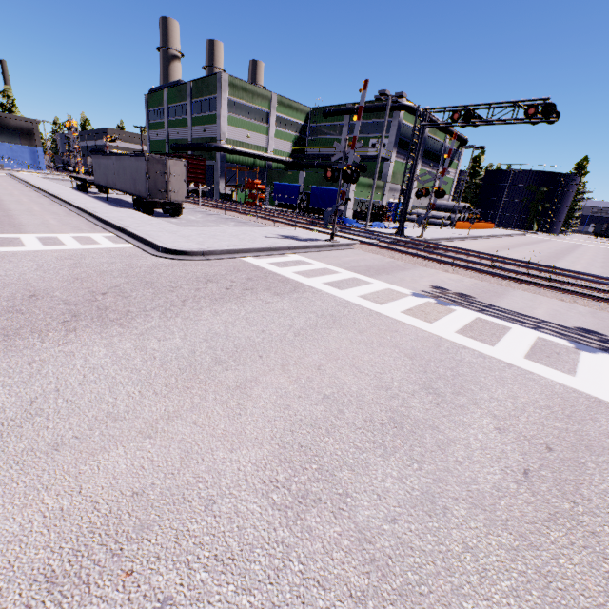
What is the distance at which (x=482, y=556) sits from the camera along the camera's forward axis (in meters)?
2.56

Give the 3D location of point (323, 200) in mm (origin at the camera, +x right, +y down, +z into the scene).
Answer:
(1799, -10100, 29516)

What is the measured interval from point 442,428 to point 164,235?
1274cm

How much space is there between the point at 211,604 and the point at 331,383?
2.90m

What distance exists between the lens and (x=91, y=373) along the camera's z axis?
4219 millimetres

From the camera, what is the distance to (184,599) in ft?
6.81

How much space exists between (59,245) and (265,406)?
10.9 metres

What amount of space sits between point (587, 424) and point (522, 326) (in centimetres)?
420

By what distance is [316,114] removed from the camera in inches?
1892

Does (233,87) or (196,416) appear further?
(233,87)

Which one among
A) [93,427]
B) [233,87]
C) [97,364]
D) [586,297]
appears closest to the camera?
[93,427]

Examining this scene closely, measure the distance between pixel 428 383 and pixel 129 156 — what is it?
24.9 m

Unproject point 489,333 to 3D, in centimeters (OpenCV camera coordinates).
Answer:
(447, 70, 735)

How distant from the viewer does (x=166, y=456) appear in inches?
123

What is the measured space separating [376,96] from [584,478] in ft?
87.5

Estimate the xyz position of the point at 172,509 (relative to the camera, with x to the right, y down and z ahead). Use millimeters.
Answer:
(-1135, 1766, 2623)

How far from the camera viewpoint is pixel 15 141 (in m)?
67.4

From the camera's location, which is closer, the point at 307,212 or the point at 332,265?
the point at 332,265

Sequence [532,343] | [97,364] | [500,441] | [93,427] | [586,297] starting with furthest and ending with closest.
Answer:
[586,297], [532,343], [97,364], [500,441], [93,427]

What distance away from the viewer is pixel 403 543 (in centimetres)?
258

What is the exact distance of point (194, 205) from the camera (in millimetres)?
29609

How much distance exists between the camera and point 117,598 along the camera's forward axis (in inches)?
80.4
